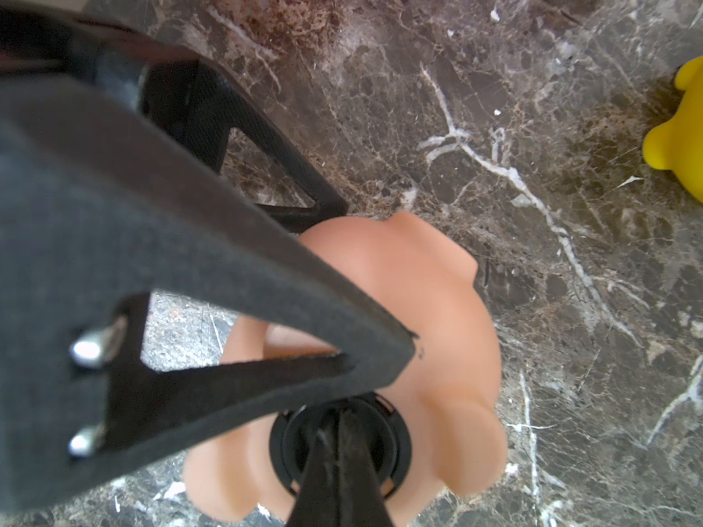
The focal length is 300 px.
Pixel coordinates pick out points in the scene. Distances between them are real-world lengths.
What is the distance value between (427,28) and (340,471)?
22.3 centimetres

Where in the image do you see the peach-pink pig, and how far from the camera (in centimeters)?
[411,297], 9.0 centimeters

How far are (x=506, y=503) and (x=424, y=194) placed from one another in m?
0.202

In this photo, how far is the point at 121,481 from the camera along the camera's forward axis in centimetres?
17.6

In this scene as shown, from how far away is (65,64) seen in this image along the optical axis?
0.199ft

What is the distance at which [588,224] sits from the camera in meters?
0.205

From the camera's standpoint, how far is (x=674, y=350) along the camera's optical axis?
0.216 metres

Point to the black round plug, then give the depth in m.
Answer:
(395, 449), 0.087 m

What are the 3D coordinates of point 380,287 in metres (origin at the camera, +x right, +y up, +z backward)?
(0.009, -0.007, -0.090)

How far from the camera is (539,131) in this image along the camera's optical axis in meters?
0.198

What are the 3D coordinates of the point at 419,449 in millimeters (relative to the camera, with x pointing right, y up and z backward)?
(20, -51, -89)

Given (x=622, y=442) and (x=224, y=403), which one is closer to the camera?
(x=224, y=403)

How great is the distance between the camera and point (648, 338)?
8.39 inches

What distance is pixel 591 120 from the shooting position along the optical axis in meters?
0.202

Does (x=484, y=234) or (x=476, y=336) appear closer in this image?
(x=476, y=336)

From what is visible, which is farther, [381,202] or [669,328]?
[669,328]

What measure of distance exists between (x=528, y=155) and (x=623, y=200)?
73mm

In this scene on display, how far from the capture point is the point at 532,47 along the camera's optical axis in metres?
0.195
